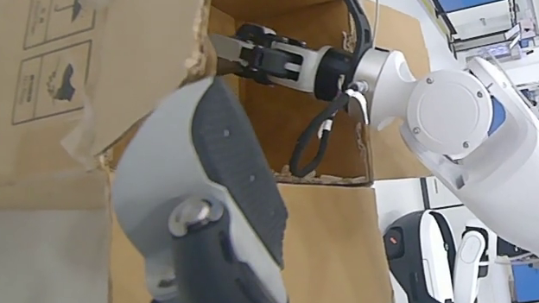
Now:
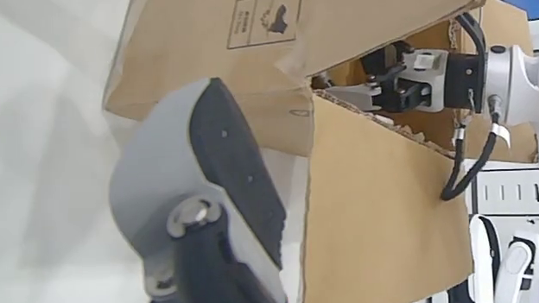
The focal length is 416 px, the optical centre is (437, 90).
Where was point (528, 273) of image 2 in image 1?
[483, 260]
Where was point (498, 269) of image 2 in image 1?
[454, 261]
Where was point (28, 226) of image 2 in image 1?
out of view
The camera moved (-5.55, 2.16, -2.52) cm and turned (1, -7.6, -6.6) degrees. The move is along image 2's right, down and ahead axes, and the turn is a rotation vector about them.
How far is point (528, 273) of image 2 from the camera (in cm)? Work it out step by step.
In image 1: (483, 260)
Lens distortion: small
Without the rotation = (483, 260) rotated by (-1, 7.6, 6.6) degrees = (519, 280)
Disparity in x = 519 - 528 = -9 px, too small to triangulate
Depth ~ 230.6 cm
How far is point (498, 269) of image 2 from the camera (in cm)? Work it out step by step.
In image 1: (454, 261)
Lens distortion: small
Without the rotation = (454, 261) rotated by (-1, 7.6, 6.6) degrees = (489, 276)
Disparity in x = 489 - 498 = -9 px, too small to triangulate
Depth ~ 237.9 cm
